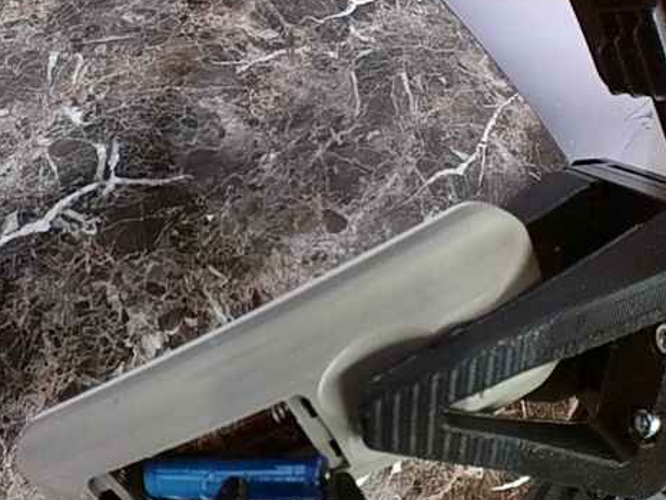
Find a remote control and give the pixel. Return JSON. Answer: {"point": [304, 333]}
From this vantage point, how far off is point 433,118 (meters)? Return JSON. Answer: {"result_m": 0.385}
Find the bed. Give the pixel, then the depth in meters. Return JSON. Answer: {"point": null, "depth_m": null}
Range to point 185,303 (meters)? Return JSON. Answer: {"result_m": 0.246}
